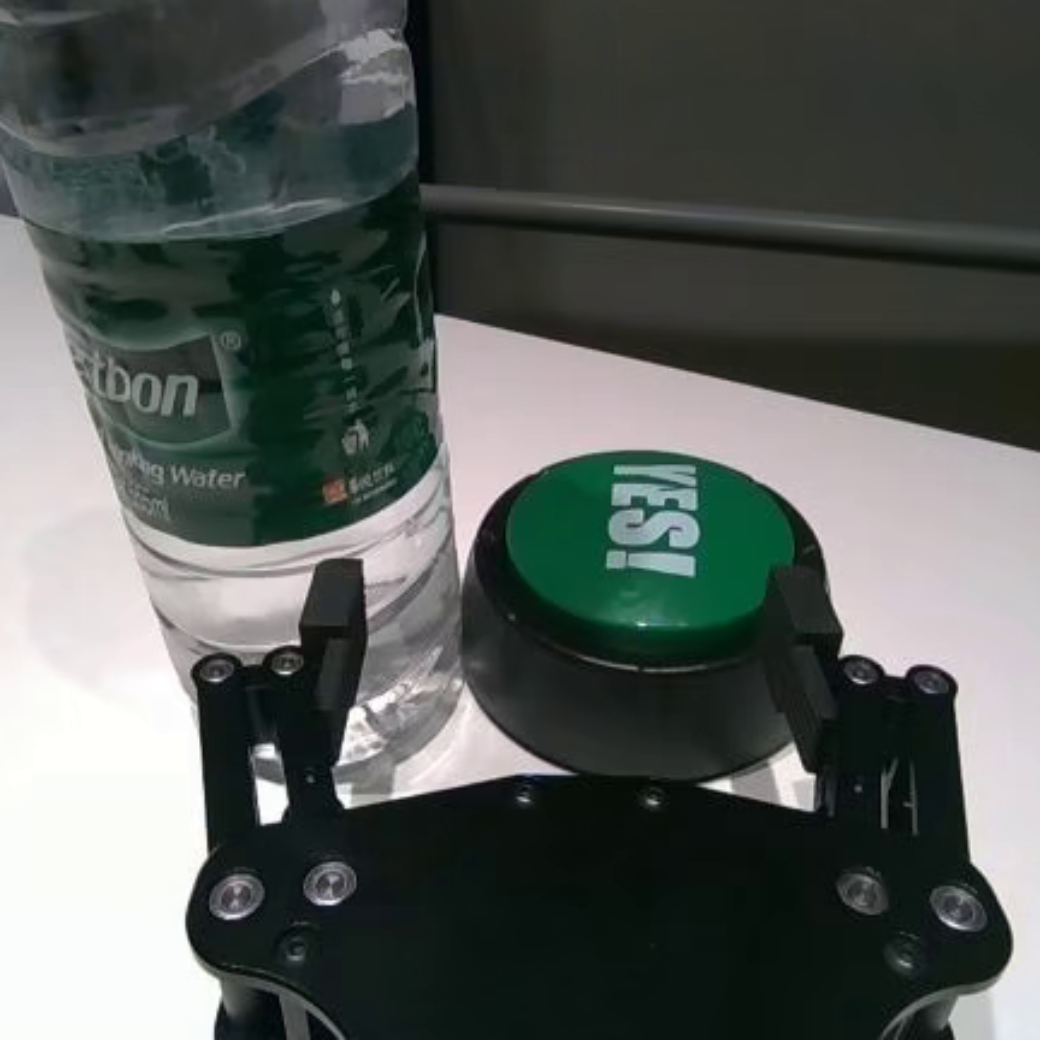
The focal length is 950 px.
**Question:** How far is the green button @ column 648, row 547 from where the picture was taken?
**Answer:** approximately 212 mm

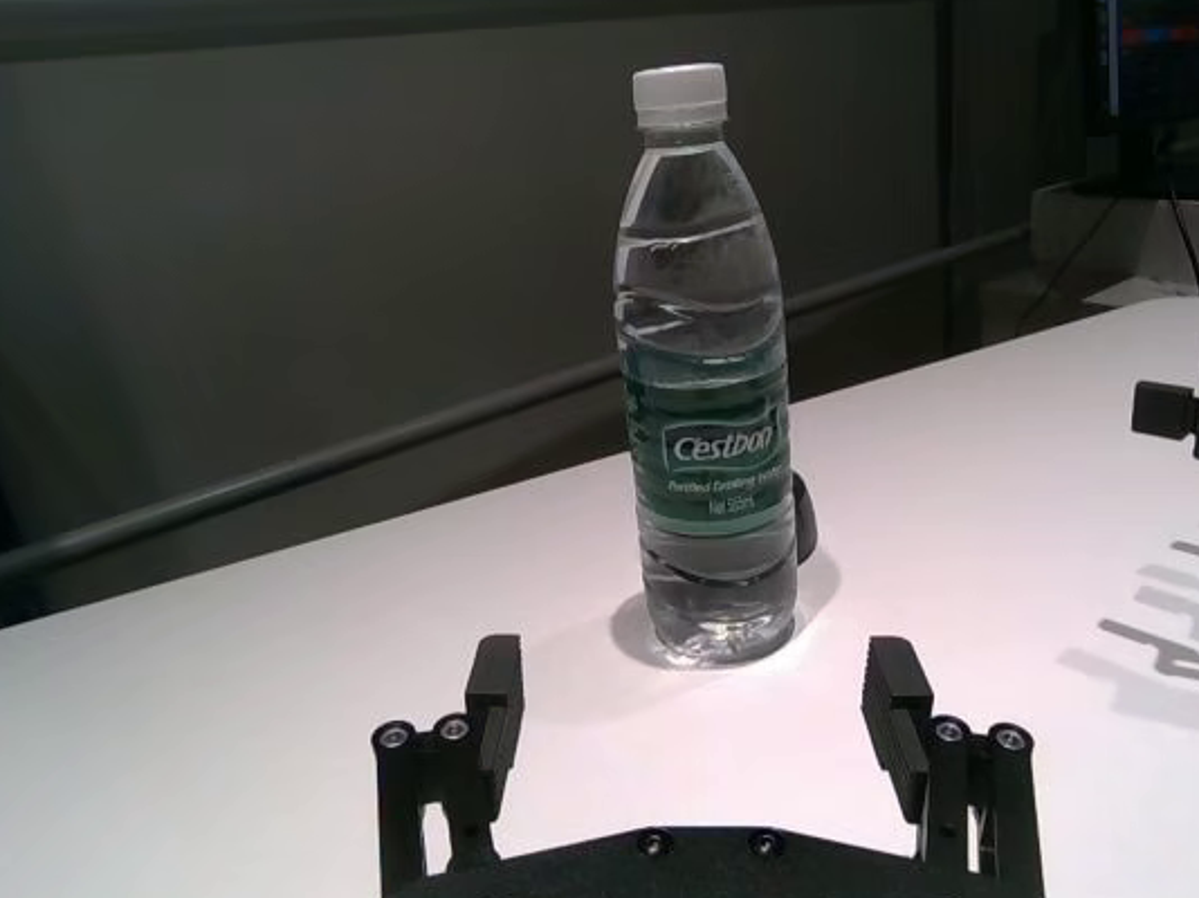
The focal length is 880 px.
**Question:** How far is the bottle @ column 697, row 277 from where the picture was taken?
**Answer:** approximately 307 mm

